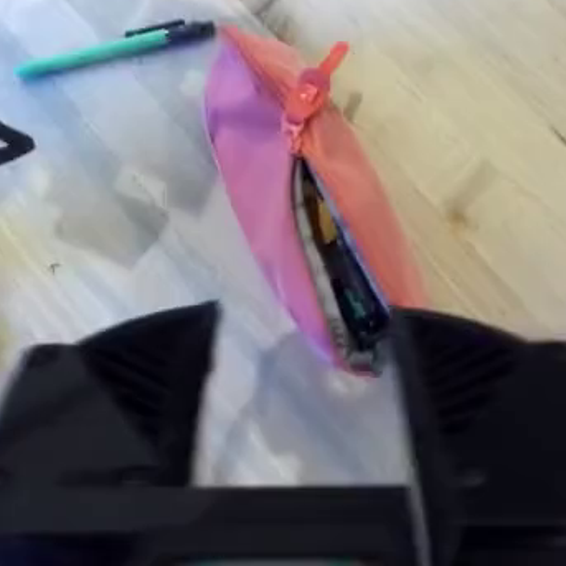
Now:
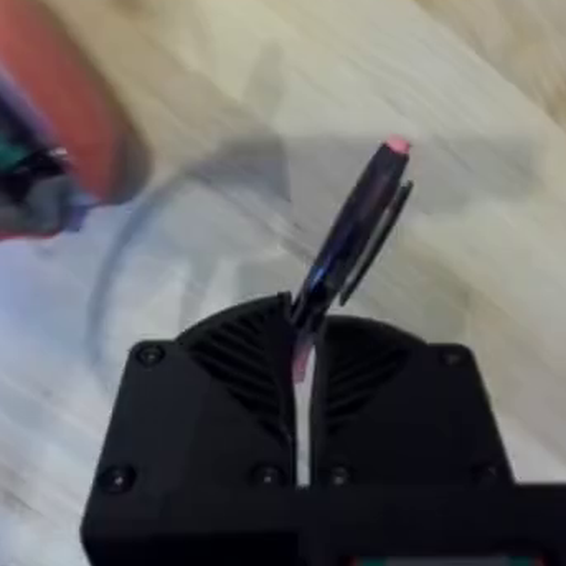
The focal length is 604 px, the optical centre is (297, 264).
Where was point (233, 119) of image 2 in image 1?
[519, 315]
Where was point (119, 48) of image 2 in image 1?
[444, 248]
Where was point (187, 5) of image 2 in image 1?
[501, 228]
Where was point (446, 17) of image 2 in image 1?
out of view
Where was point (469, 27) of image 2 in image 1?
out of view
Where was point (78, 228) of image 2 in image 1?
[380, 371]
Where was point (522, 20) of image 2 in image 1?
out of view
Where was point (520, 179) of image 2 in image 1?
out of view
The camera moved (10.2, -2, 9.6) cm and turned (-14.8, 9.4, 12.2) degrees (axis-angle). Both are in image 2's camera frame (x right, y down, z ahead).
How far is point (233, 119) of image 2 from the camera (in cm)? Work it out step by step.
Same point in image 1: (519, 315)
Lens distortion: small
Without the rotation = (519, 315) rotated by (14.8, -9.4, -12.2) degrees = (405, 123)
Disparity in x = 405 - 233 = 172 px
Pixels from centre = 405 - 297 = 108 px
Depth = (focal length * move right - pixels from centre * move ahead) / disparity = (604 * 10.2 - 108 * 9.6) / 172 = (6160.8 - 1036.8) / 172 = 5124 / 172 = 29.8 cm
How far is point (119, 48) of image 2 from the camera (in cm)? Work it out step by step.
Same point in image 1: (444, 248)
Lens distortion: small
Without the rotation = (444, 248) rotated by (14.8, -9.4, -12.2) degrees = (323, 69)
Disparity in x = 323 - 119 = 204 px
Pixels from centre = 323 - 297 = 26 px
Depth = (focal length * move right - pixels from centre * move ahead) / disparity = (604 * 10.2 - 26 * 9.6) / 204 = (6160.8 - 249.6) / 204 = 5911.2 / 204 = 29.0 cm
